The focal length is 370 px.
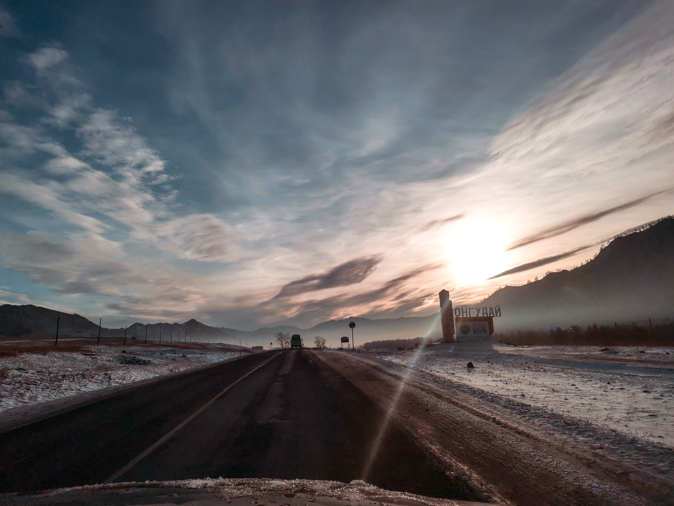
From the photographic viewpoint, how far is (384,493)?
402 cm

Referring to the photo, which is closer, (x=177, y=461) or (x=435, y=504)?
(x=435, y=504)

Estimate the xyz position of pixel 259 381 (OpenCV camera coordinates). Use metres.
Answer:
(-3.40, 5.65, 16.14)

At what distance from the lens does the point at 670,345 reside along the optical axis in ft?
95.0

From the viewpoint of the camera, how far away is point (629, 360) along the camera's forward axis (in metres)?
19.4

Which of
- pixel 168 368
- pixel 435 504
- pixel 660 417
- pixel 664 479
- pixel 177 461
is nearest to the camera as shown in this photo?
pixel 435 504

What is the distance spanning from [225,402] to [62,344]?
53407 millimetres

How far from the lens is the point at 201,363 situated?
34284 millimetres

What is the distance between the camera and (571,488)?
4.38 metres

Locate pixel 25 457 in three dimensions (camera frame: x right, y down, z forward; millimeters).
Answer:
(-5198, 3414, 6152)

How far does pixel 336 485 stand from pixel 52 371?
66.5ft

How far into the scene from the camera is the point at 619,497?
4103 mm

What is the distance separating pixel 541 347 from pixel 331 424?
38.4 meters

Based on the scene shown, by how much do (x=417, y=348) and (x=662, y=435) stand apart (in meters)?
41.7

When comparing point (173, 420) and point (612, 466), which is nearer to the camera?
point (612, 466)

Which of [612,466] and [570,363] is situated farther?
[570,363]

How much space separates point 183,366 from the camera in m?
29.3

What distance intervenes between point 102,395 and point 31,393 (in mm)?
2787

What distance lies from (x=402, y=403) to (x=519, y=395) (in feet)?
12.1

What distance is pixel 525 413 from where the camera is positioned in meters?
8.22

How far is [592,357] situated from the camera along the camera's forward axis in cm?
2288

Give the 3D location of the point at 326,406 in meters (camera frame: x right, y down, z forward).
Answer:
(-0.28, 4.13, 9.86)

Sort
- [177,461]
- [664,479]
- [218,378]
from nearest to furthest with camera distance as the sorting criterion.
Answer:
[664,479]
[177,461]
[218,378]
